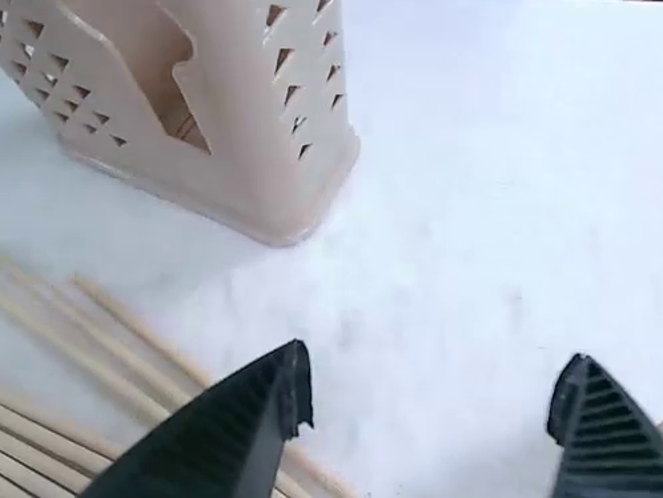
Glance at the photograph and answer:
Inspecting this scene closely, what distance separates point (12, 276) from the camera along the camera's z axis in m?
0.261

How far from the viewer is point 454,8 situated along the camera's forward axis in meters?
0.369

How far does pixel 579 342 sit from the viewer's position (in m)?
0.235

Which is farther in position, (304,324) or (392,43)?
(392,43)

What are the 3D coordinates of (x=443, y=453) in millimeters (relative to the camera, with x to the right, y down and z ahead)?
(40, 72, 211)

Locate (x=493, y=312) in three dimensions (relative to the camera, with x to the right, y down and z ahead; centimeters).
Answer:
(6.6, 2.6, 24.4)

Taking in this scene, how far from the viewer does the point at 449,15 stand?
365 millimetres

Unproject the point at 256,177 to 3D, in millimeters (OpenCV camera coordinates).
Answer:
(-28, -27, 228)

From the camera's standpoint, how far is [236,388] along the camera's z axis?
11.6 centimetres

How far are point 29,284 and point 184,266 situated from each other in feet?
0.213

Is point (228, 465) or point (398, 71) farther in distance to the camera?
point (398, 71)

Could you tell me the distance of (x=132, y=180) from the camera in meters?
0.285

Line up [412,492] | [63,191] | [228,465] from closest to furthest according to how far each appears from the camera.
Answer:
1. [228,465]
2. [412,492]
3. [63,191]

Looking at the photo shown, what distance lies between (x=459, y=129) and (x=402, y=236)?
0.076m

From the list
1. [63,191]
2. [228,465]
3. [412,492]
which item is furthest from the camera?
[63,191]

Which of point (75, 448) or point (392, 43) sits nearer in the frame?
point (75, 448)

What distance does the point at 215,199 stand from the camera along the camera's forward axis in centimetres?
26.0

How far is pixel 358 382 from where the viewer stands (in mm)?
227

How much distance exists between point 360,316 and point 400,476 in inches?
2.55

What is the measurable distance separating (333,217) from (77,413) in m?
0.132

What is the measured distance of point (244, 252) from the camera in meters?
0.265

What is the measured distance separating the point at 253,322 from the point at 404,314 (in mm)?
61

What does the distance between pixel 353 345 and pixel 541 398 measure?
0.073 metres
